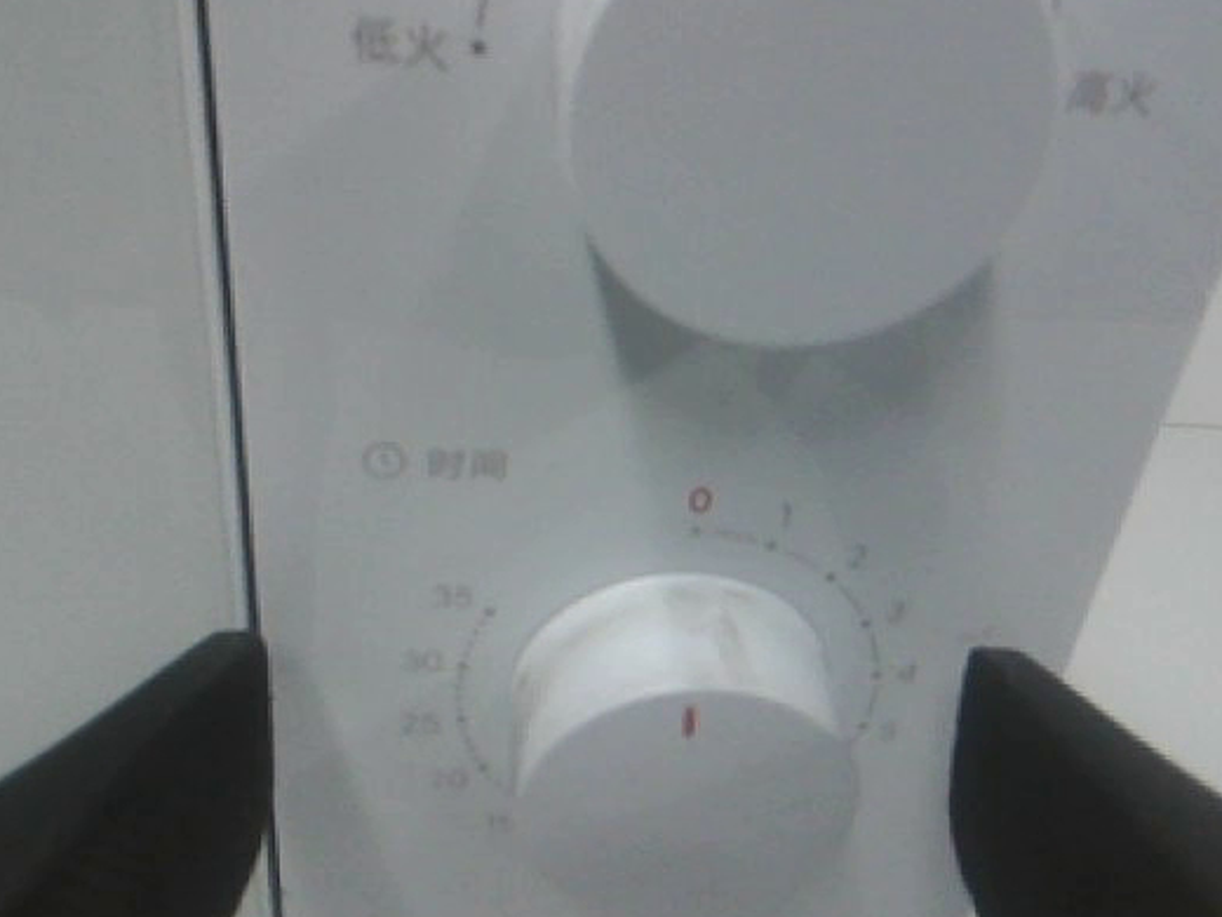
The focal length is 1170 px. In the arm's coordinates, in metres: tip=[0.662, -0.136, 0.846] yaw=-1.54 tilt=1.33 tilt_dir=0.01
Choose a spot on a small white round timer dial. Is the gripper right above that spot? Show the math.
Small white round timer dial: at (685, 718)
Where the gripper would land: (629, 722)
Offset right in the image ≈ 0.004 m
Offset up in the image ≈ -0.004 m
Image right, in the arm's axes = (cos(yaw), sin(yaw)) = (cos(-1.54), sin(-1.54)) = (0.031, -1.000)
Image up, in the arm's axes = (-sin(yaw), cos(yaw)) = (1.000, 0.031)
Move = offset right × image right + offset up × image up = 0.004 × (0.031, -1.000) + (-0.004) × (1.000, 0.031) = (-0.004, -0.004) m
New position = tip + move = (0.662, -0.136) + (-0.004, -0.004) = (0.658, -0.140) m
Distance to move = √((-0.004)² + (-0.004)²) = 0.006 m
Lined up (within 0.02 m)? 0.006 < 0.02, so yes
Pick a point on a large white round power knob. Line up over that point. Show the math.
Large white round power knob: at (814, 106)
Where the gripper would land: (629, 722)
Offset right in the image ≈ 0.005 m
Offset up in the image ≈ 0.000 m
Image right, in the arm's axes = (cos(yaw), sin(yaw)) = (cos(-1.54), sin(-1.54)) = (0.031, -1.000)
Image up, in the arm's axes = (-sin(yaw), cos(yaw)) = (1.000, 0.031)
Move = offset right × image right + offset up × image up = 0.005 × (0.031, -1.000) + 0.000 × (1.000, 0.031) = (0.000, -0.005) m
New position = tip + move = (0.662, -0.136) + (0.000, -0.005) = (0.662, -0.141) m
Distance to move = √(0.000² + (-0.005)²) = 0.005 m
Lined up before moving (within 0.02 m)? 0.005 < 0.02, so yes
